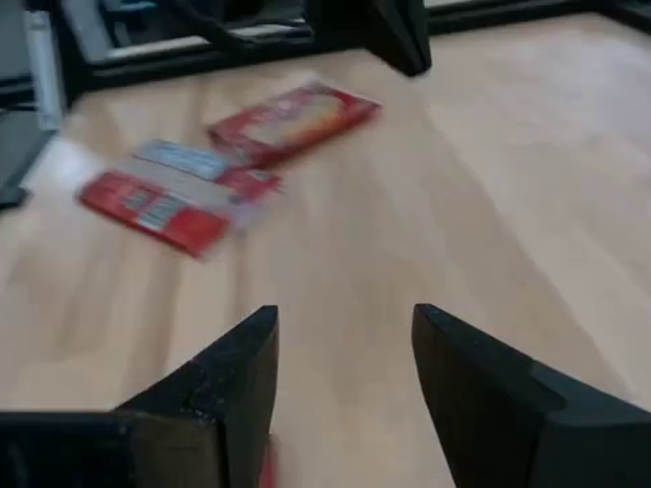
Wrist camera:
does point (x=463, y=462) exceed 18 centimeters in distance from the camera nope
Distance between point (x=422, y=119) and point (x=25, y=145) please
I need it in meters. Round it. 0.43 meters
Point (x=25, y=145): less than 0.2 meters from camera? nope
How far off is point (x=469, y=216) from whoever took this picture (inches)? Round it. 13 inches
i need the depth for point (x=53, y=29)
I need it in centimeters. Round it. 52 centimeters
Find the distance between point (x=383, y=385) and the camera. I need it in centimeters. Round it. 23 centimeters
